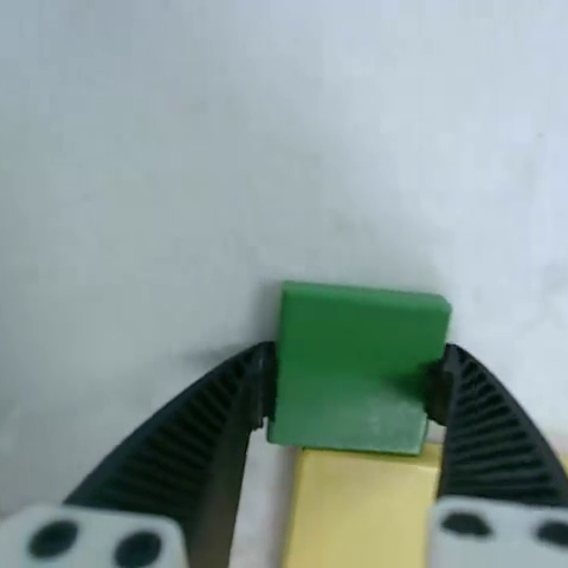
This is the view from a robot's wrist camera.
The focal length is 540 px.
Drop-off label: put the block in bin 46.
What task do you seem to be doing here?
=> I seem to be picking up or placing a coloured block.
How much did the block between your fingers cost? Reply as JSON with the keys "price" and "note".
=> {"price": null, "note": "The photo doesn't show what the block cost, so I can't tell."}
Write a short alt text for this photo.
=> A robot gripper with black ridged fingers holds a green block beside a yellow one on a pale surface.
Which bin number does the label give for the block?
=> Bin 46
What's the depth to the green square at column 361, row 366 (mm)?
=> 126 mm
